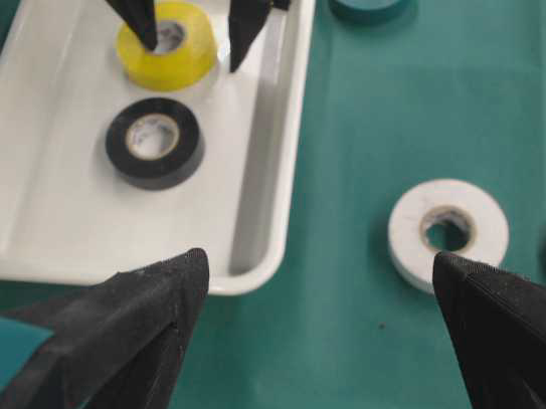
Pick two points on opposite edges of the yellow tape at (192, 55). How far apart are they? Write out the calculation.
True size ≈ 7.7 cm
Opposite edges: (126, 74), (210, 21)
Size in pixels = √((210 - 126)² + (74 - 21)²) = 99 px
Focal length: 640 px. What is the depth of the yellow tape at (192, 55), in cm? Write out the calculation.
Distance from the camera = focal length × true size / size in pixels = 640 × 7.7 / 99 = 49.8 cm
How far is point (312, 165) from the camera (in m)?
0.467
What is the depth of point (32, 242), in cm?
45.2
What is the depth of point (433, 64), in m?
0.497
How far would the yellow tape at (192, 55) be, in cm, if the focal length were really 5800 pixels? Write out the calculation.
Distance from the camera = focal length × true size / size in pixels = 5800 × 7.7 / 99 = 451.1 cm
